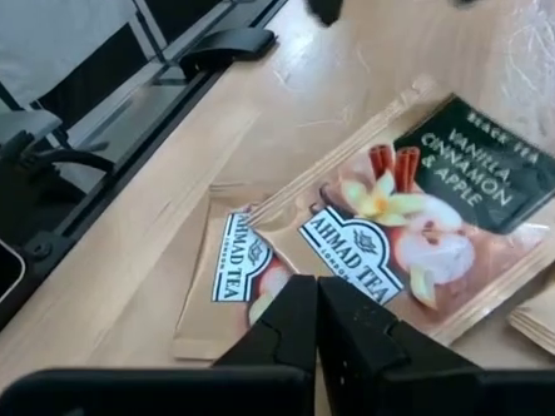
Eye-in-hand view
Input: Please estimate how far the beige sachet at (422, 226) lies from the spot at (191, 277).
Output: 63mm.
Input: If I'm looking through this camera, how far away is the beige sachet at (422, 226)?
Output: 100mm.
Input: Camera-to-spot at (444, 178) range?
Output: 106mm.
